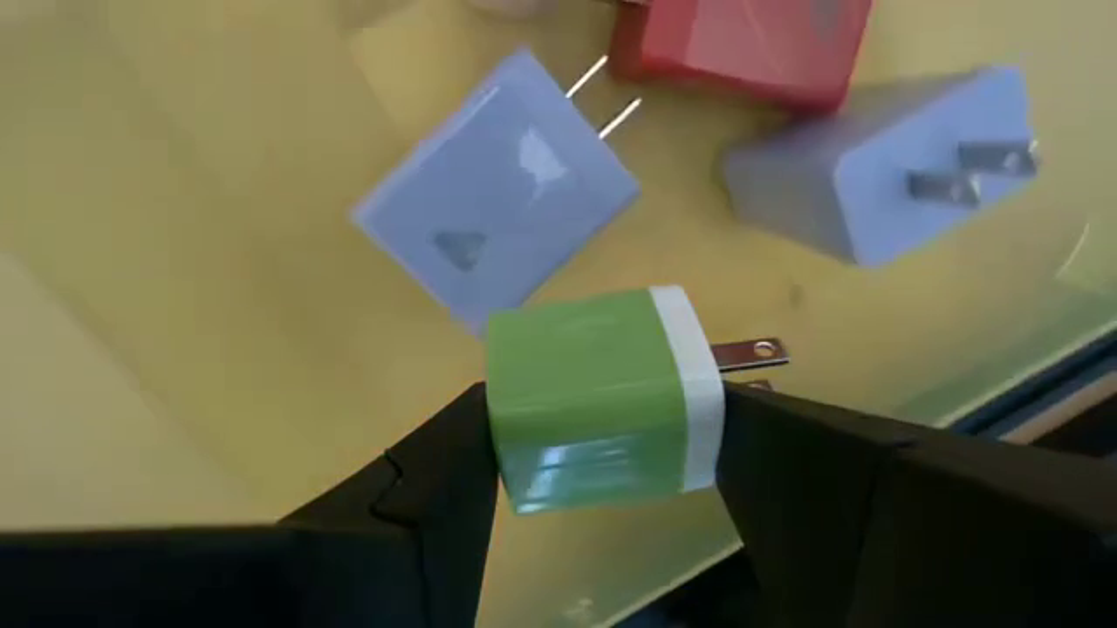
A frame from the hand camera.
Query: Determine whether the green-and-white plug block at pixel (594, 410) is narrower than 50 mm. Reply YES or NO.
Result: YES
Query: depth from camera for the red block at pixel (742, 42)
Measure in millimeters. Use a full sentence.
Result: From where the picture was taken, the red block at pixel (742, 42) is about 132 mm away.
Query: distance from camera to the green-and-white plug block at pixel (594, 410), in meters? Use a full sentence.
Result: The camera is separated from the green-and-white plug block at pixel (594, 410) by 0.090 m.
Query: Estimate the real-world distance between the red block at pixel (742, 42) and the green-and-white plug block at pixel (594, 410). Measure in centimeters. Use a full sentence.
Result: The estimated distance from the green-and-white plug block at pixel (594, 410) to the red block at pixel (742, 42) is 9.6 cm.
